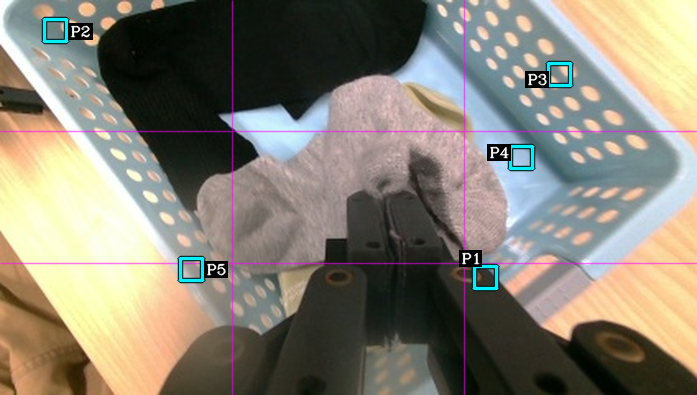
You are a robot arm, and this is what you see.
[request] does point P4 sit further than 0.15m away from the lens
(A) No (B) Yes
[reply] B
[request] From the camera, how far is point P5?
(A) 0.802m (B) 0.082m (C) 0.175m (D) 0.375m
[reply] C
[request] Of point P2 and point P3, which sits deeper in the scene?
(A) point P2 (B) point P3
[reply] A
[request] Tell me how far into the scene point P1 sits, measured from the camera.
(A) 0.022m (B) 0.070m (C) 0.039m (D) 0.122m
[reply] B
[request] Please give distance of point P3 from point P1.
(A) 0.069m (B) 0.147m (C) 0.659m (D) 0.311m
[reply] B
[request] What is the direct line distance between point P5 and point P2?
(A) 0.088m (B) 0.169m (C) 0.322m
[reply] B
